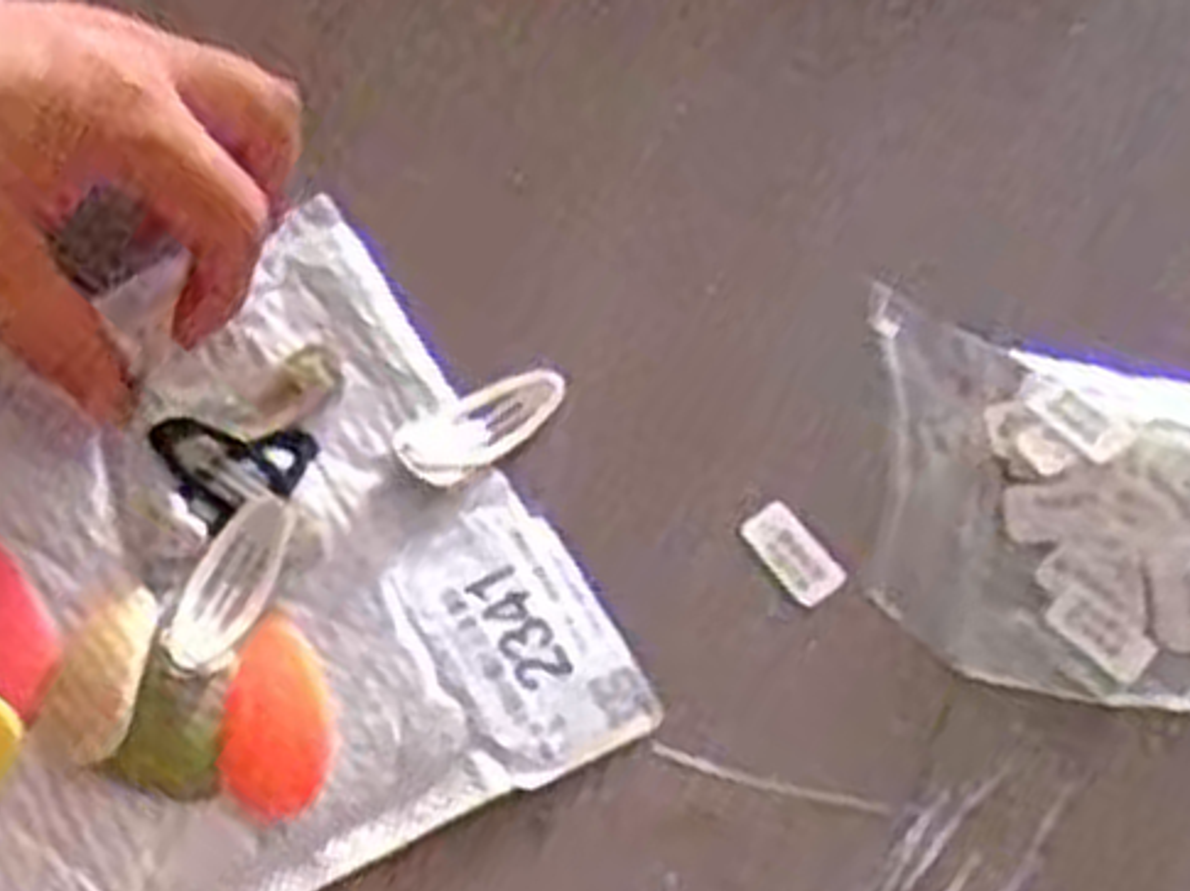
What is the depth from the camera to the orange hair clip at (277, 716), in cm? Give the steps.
Edges: (287, 618), (264, 820)
True span across the view ≈ 4.6 cm
Apparent span = √((287 − 264)² + (820 − 618)²) = 203 px
Focal length ≈ 1960 px
Depth = focal length × true span ÷ apparent span = 1960 × 4.6 ÷ 203 = 44.4 cm
